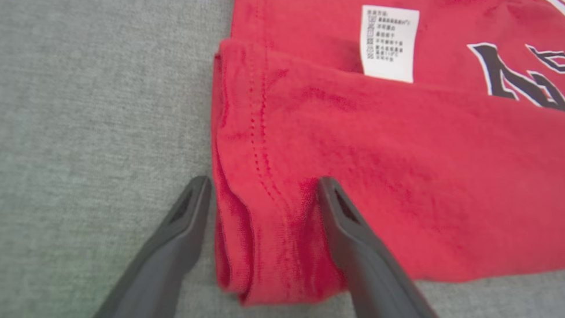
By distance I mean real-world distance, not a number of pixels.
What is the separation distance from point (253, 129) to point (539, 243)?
129mm

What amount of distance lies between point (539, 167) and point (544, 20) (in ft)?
0.56

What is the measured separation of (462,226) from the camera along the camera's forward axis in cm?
11.0

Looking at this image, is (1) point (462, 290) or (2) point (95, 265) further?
(1) point (462, 290)

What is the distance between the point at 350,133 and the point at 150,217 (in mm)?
78

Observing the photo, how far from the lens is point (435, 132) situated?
0.418ft

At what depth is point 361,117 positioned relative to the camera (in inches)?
4.73

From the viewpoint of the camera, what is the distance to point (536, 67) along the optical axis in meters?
0.19

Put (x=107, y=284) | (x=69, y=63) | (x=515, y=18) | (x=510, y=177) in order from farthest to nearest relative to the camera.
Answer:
(x=515, y=18) > (x=510, y=177) > (x=69, y=63) > (x=107, y=284)

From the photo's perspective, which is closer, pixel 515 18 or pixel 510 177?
pixel 510 177

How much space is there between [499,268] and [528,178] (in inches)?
1.85

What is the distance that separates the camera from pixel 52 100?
0.304ft

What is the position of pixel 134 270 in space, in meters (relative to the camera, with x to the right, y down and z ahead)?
(-0.035, 0.026, 0.064)

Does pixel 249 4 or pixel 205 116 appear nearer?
pixel 205 116

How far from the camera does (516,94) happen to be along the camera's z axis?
0.17m

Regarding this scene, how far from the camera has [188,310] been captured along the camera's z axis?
0.259 feet

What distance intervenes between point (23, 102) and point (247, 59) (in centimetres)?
7.8

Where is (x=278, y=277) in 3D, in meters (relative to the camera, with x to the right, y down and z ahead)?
(-0.001, 0.036, 0.084)

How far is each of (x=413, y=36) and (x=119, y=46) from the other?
0.403ft

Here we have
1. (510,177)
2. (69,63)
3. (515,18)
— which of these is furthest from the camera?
(515,18)

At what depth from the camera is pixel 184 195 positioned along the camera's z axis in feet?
0.28

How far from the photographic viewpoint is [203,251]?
0.285 ft

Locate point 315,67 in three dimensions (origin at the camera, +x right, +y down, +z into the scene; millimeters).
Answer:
(13, -37, 118)
